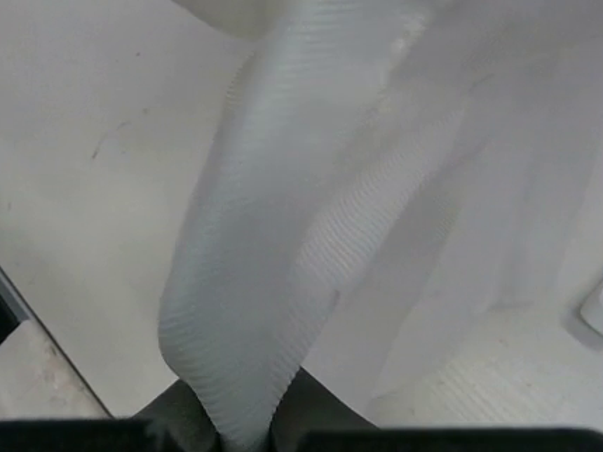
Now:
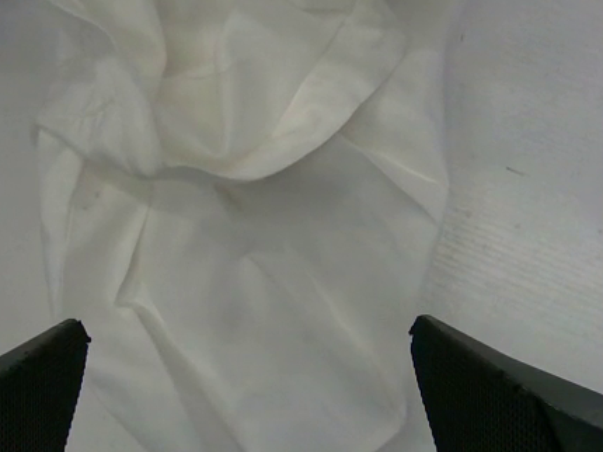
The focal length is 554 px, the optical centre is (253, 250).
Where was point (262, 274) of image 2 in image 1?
hidden
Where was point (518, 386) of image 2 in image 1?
on the gripper
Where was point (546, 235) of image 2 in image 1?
out of view
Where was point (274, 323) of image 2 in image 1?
out of view
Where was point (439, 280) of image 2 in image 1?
out of view
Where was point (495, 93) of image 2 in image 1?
out of view
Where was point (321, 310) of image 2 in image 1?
out of view
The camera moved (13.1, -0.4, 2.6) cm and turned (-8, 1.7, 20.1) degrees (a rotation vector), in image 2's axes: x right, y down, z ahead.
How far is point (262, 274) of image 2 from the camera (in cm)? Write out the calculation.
Match in image 1: hidden, so can't triangulate
Estimated depth ≈ 31.1 cm
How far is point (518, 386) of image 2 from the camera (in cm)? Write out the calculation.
Match in image 1: it moves with the camera, so can't triangulate
Estimated depth ≈ 9.3 cm
